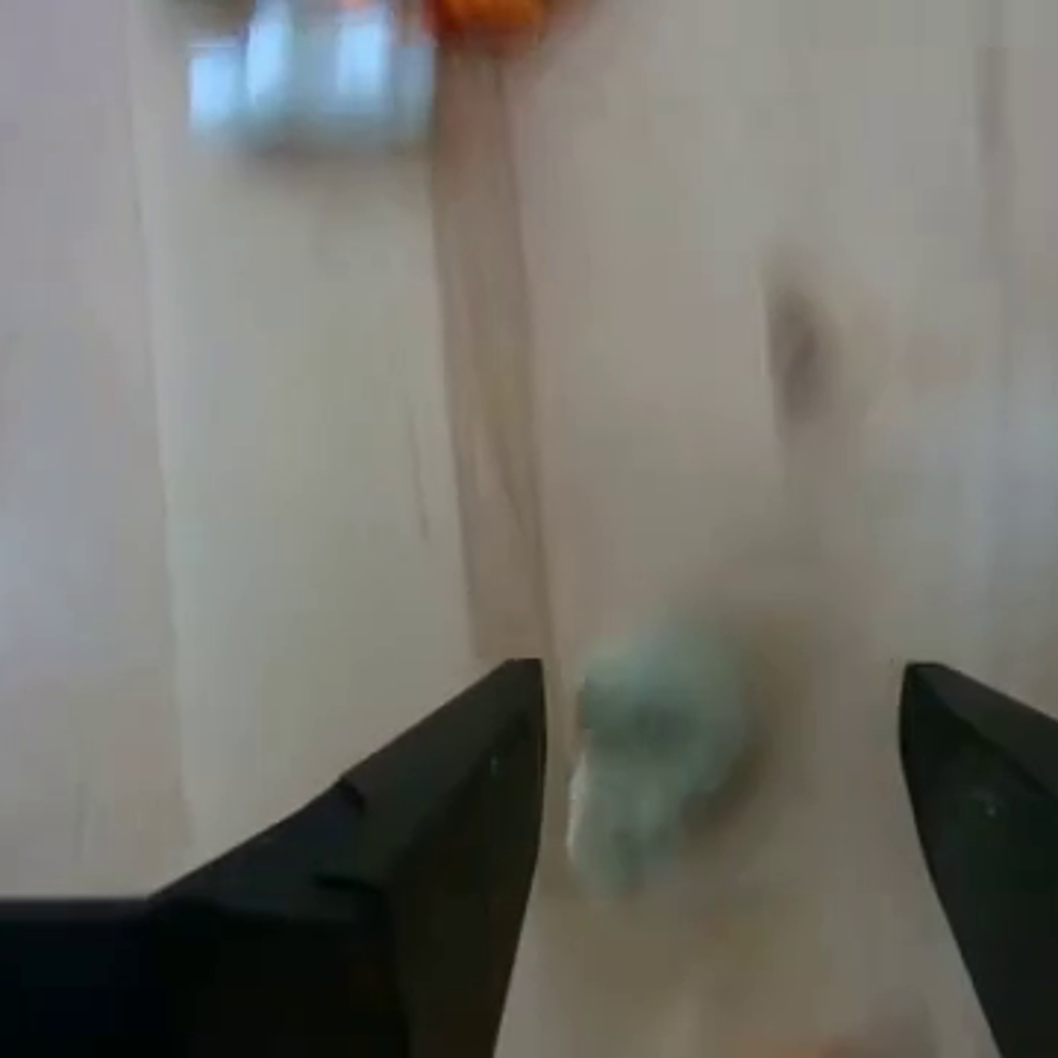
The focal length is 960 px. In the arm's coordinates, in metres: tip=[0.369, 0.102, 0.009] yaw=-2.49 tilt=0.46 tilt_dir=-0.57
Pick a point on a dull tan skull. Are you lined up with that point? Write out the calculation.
Dull tan skull: pixel (639, 756)
Where the gripper would land: (737, 693)
Gap right in the picture ≈ -0.013 m
Gap up in the picture ≈ -0.009 m
Picture right, in the arm's axes = (cos(yaw), sin(yaw)) = (cos(-2.49), sin(-2.49)) = (-0.795, -0.606)
Picture up, in the arm's axes = (-sin(yaw), cos(yaw)) = (0.606, -0.795)
Move = gap right * picture right + gap up * picture up = -0.013 * (-0.795, -0.606) + (-0.009) * (0.606, -0.795) = (0.005, 0.015) m
Target = tip + move = (0.369, 0.102) + (0.005, 0.015) = (0.374, 0.117) m
Length of the move = sqrt(0.005^2 + 0.015^2) = 0.016 m
Lined up (within 0.02 m)? 0.016 < 0.02, so yes
